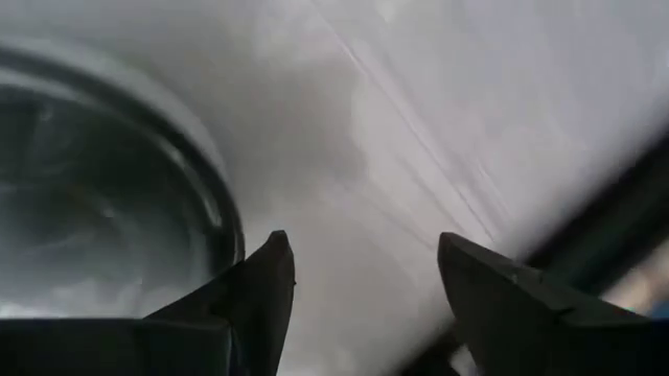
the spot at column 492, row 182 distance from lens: 14.0 cm.
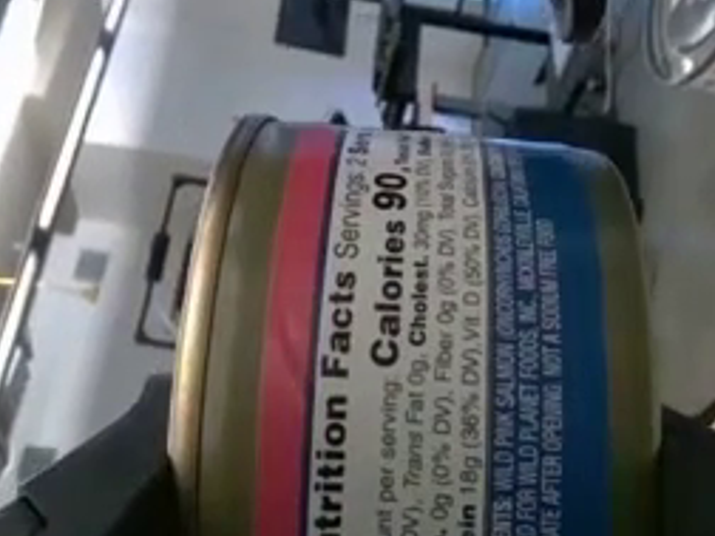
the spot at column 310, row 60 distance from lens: 471.3 cm.
